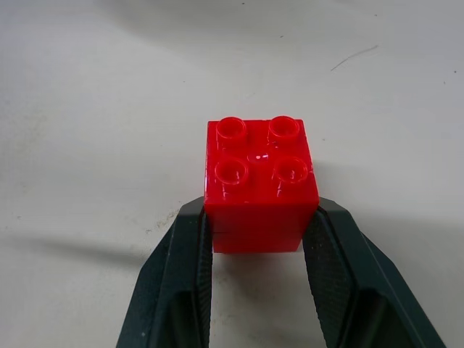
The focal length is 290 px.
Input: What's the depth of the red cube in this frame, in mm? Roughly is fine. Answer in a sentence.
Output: The camera sees the red cube at a depth of 75 mm.
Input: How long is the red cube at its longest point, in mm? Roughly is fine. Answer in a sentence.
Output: Judging from the image, the red cube is about 42 mm long.
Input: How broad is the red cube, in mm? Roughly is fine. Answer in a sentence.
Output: The real-world width of the red cube is close to 30 mm.
